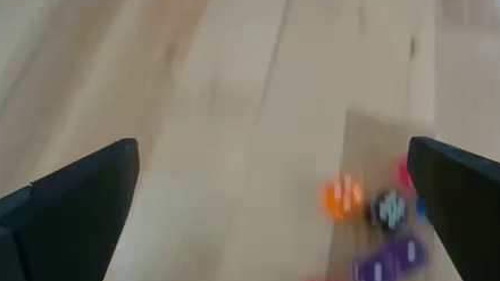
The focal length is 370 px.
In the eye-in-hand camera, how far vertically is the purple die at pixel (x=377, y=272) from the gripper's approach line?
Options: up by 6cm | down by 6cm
down by 6cm
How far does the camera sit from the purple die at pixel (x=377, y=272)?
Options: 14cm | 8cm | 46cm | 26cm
14cm
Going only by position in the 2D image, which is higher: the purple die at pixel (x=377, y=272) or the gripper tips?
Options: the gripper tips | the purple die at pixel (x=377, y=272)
the gripper tips
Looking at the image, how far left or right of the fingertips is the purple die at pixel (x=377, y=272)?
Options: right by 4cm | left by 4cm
right by 4cm
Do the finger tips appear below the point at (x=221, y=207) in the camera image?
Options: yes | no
no
